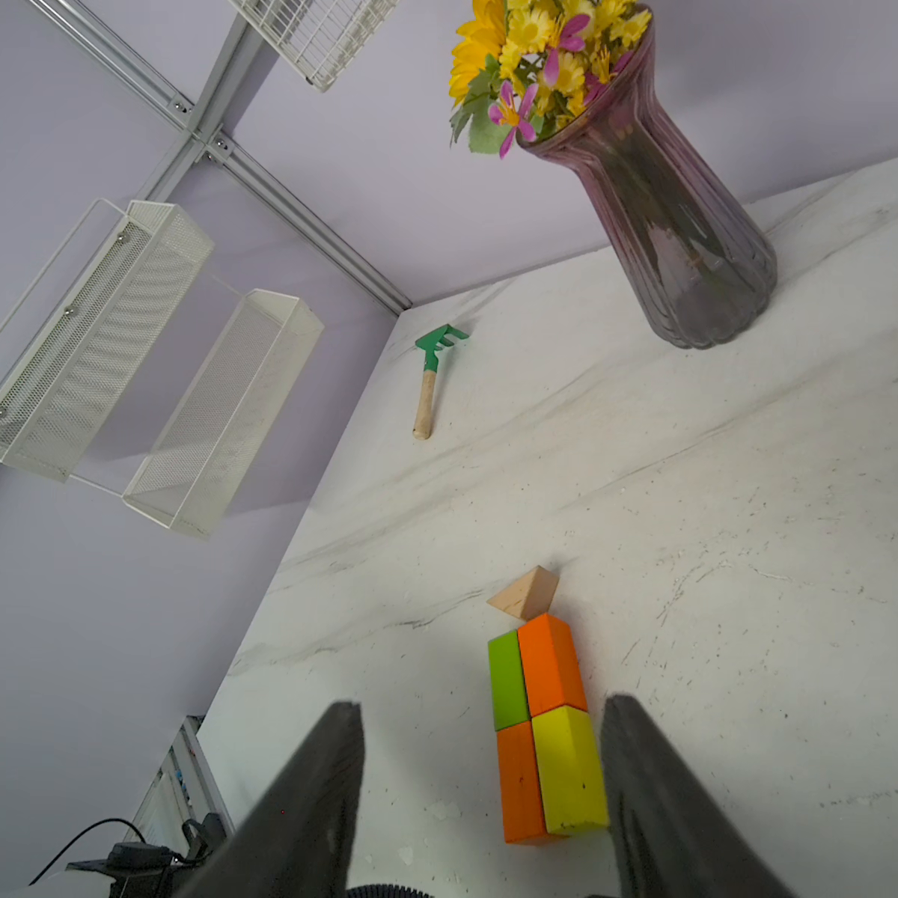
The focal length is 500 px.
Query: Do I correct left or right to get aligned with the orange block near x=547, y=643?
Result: To center on the orange block near x=547, y=643, the arm must translate right.
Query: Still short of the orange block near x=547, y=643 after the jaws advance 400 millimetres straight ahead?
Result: No
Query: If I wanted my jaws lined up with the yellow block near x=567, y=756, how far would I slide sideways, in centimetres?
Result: The arm's lateral step to align the jaws with the yellow block near x=567, y=756 is 5.5 centimetres right.
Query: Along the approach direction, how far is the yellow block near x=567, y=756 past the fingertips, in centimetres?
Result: The yellow block near x=567, y=756 lies ahead of the gripper tips, along the gripper axis, by 13.6 centimetres.
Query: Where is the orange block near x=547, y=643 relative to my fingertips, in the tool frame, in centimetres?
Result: In the end effector's frame, the offset from the fingertips to the orange block near x=547, y=643 is 4.9 centimetres right, 19.5 centimetres down and 19.8 centimetres forward.
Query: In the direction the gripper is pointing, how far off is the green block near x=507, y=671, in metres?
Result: To be level with the green block near x=507, y=671, the gripper must still advance 0.199 metres.
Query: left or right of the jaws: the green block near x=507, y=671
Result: From the hand's current position, the green block near x=507, y=671 is to the right.
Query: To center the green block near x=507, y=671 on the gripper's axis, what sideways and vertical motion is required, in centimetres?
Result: The sideways and vertical offset from the gripper's axis to the green block near x=507, y=671 is 2.1 centimetres right and 22.2 centimetres down.
